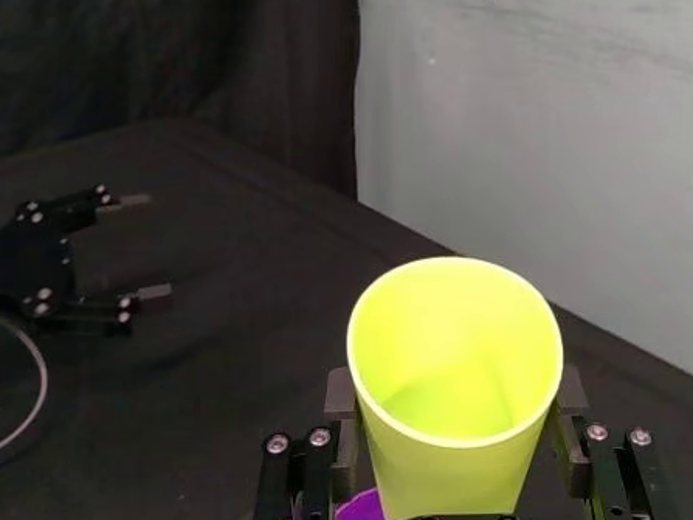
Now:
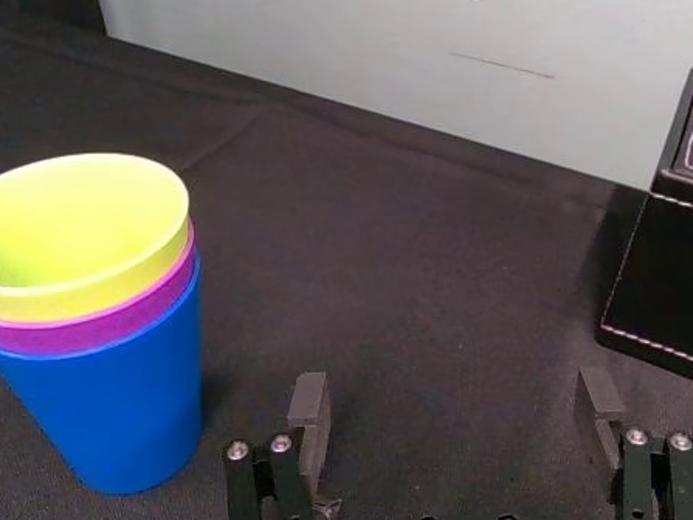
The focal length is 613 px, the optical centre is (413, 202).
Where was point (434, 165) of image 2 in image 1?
[660, 406]
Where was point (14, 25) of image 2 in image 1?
[296, 187]
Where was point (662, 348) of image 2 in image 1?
out of view
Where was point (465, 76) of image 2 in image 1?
[685, 262]
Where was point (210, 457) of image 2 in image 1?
out of view
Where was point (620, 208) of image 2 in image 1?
out of view
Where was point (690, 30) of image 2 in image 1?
out of view
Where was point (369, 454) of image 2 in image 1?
out of view
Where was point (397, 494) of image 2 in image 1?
out of view
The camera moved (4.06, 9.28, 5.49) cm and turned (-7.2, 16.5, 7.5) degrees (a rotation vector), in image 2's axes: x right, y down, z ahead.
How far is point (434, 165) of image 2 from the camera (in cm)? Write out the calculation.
In image 1: (660, 406)
Lens distortion: small
With the camera's turn undone = (660, 406) rotated by (7.2, -16.5, -7.5) degrees = (484, 293)
Parallax in y = 293 − 165 = 128 px
Pixels from centre = 293 − 202 = 91 px
Depth = (focal length × move down − pixels from centre × move ahead) / parallax = (613 × 9.28 − 91 × 5.49) / 128 = (5688.64 − 499.59) / 128 = 5189.05 / 128 = 40.5 cm
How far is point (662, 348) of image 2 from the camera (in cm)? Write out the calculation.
In image 1: out of view, so can't triangulate
Estimated depth ≈ 27.0 cm
